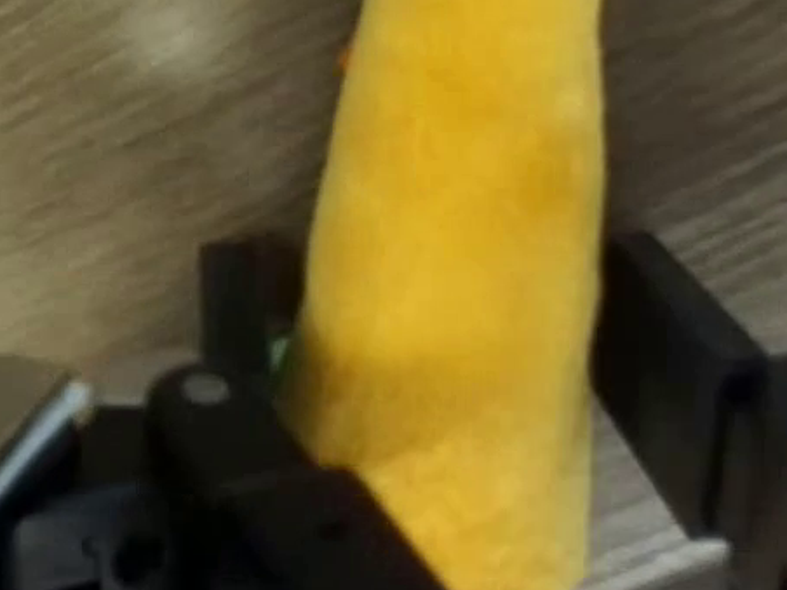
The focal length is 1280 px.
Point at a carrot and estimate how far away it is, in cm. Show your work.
Pixel: (474, 103)
Edge pixels: (330, 143), (607, 157)
Size in pixels = √((607 - 330)² + (157 - 143)²) = 277 px
Actual size ≈ 3.3 cm
Distance from the camera = focal length × actual size / size in pixels = 1280 × 3.3 / 277 = 15.2 cm
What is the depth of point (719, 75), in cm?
16.5
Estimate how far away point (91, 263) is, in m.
0.185
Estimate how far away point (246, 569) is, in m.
0.096
